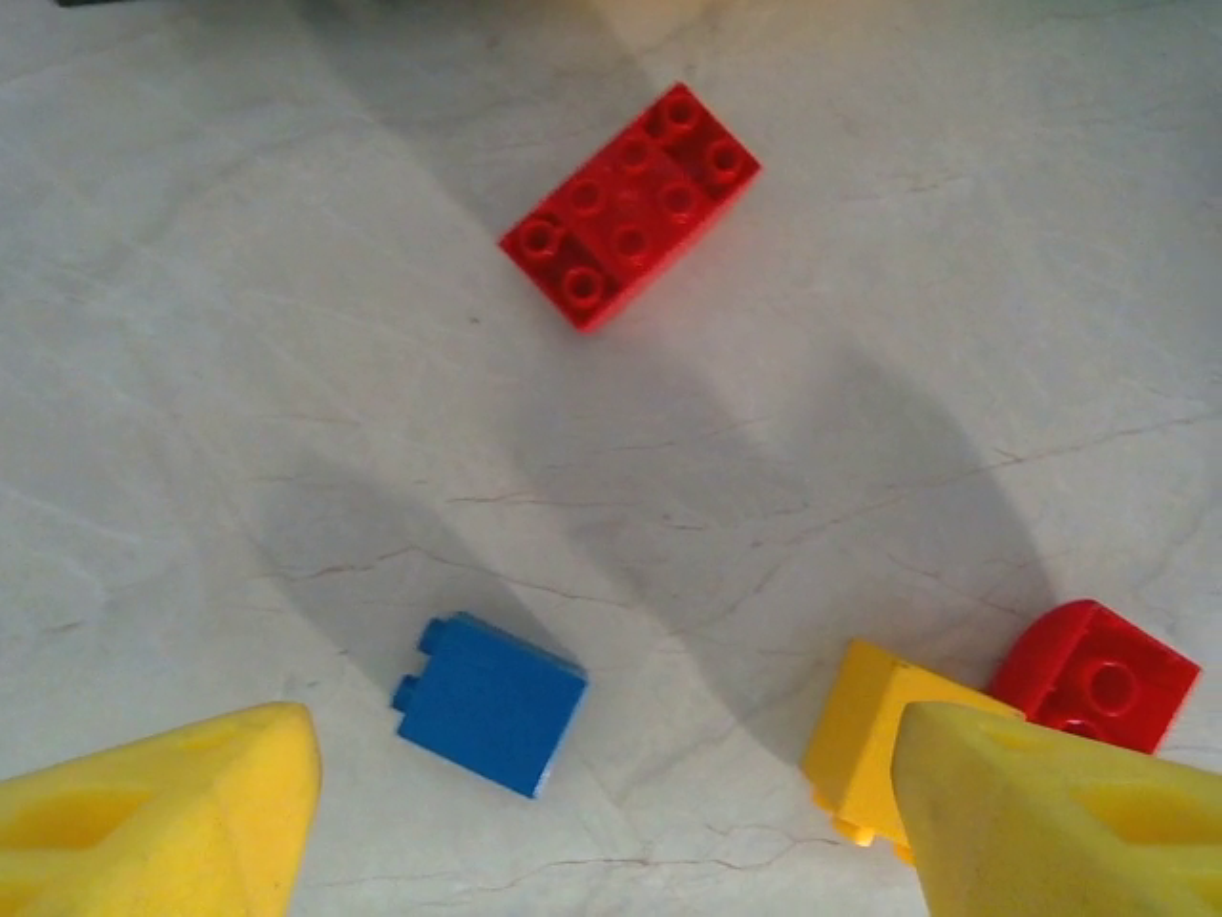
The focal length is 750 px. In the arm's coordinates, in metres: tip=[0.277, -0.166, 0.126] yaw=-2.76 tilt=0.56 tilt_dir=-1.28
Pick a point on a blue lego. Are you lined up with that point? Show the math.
Blue lego: pixel (493, 702)
Where the gripper would land: (582, 636)
Error right in the picture ~ -0.022 m
Error up in the picture ~ -0.014 m
Picture right, in the arm's axes = (cos(yaw), sin(yaw)) = (cos(-2.76), sin(-2.76)) = (-0.928, -0.372)
Picture up, in the arm's axes = (-sin(yaw), cos(yaw)) = (0.372, -0.928)
Move = error right * picture right + error up * picture up = -0.022 * (-0.928, -0.372) + (-0.014) * (0.372, -0.928) = (0.015, 0.021) m
Goal = tip + move = (0.277, -0.166) + (0.015, 0.021) = (0.292, -0.145) m
Length of the move = sqrt(0.015**2 + 0.021**2) = 0.026 m
Lined up (within 0.02 m)? 0.026 >= 0.02, so no
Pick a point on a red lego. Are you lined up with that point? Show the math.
Red lego: pixel (625, 214)
Where the gripper would land: (582, 636)
Error right in the picture ~ 0.011 m
Error up in the picture ~ 0.106 m
Picture right, in the arm's axes = (cos(yaw), sin(yaw)) = (cos(-2.76), sin(-2.76)) = (-0.928, -0.372)
Picture up, in the arm's axes = (-sin(yaw), cos(yaw)) = (0.372, -0.928)
Move = error right * picture right + error up * picture up = 0.011 * (-0.928, -0.372) + 0.106 * (0.372, -0.928) = (0.029, -0.102) m
Goal = tip + move = (0.277, -0.166) + (0.029, -0.102) = (0.306, -0.268) m
Length of the move = sqrt(0.029**2 + (-0.102)**2) = 0.106 m
Lined up (within 0.02 m)? 0.106 >= 0.02, so no
